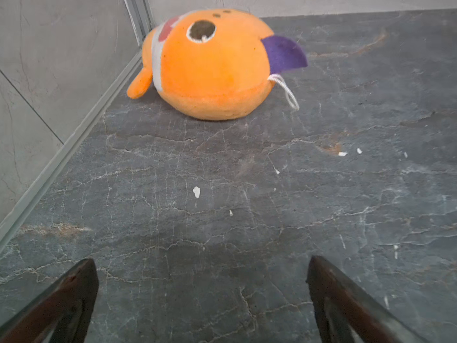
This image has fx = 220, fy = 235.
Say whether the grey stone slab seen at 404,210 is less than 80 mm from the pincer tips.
No.
